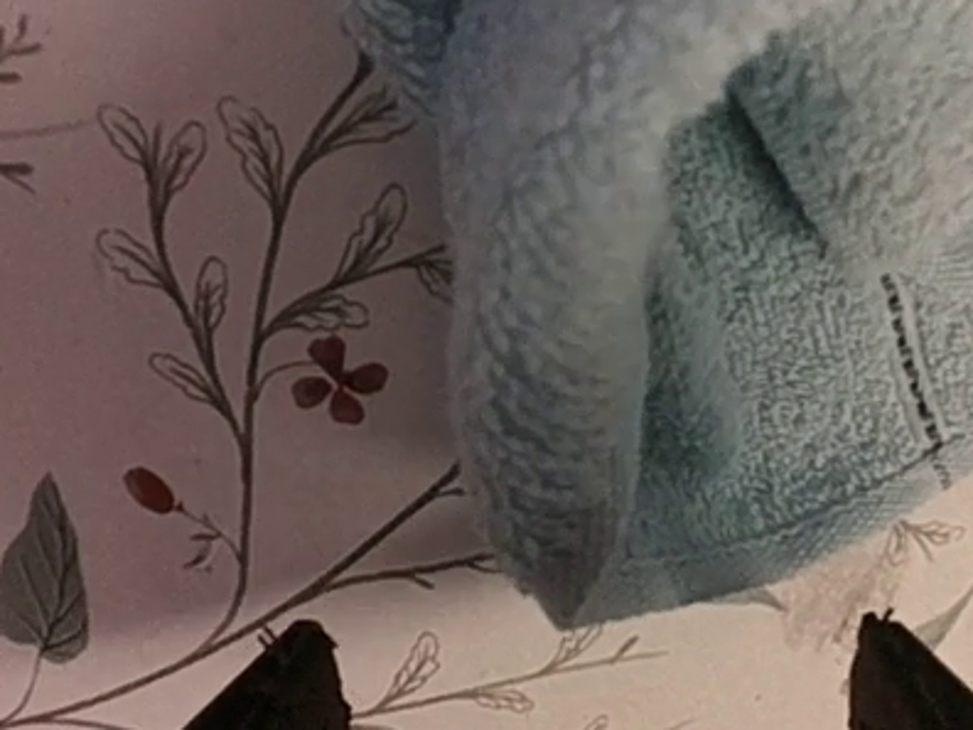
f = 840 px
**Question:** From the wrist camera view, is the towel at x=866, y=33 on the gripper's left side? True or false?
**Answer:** False.

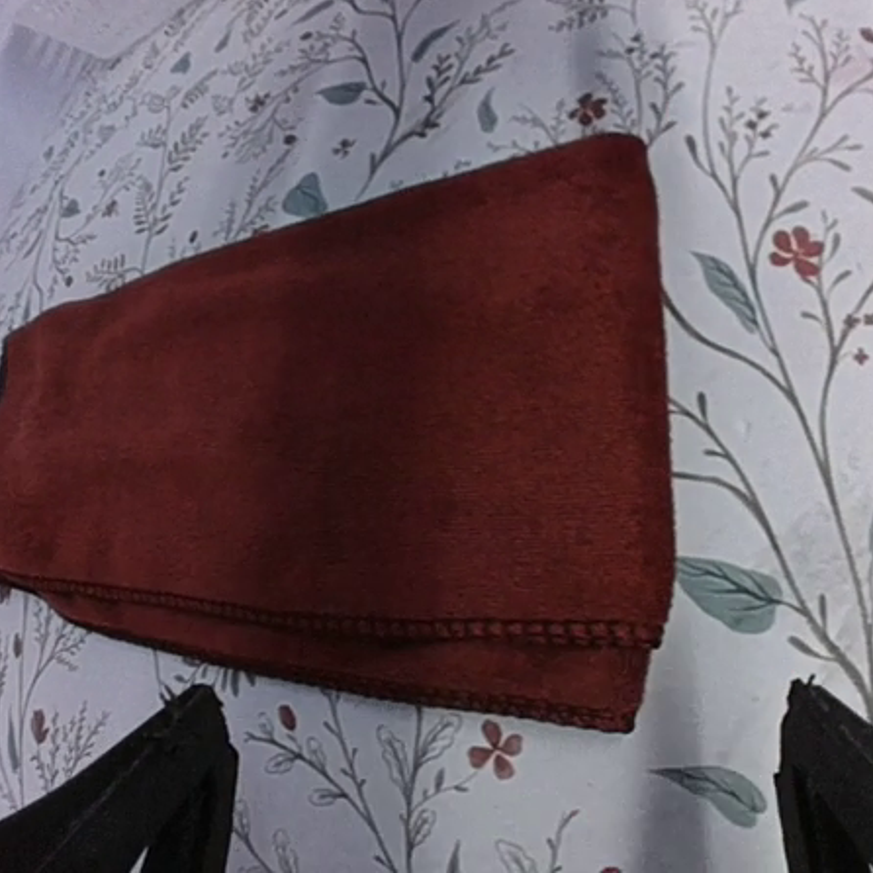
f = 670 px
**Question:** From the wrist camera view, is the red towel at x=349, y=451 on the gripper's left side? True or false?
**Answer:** True.

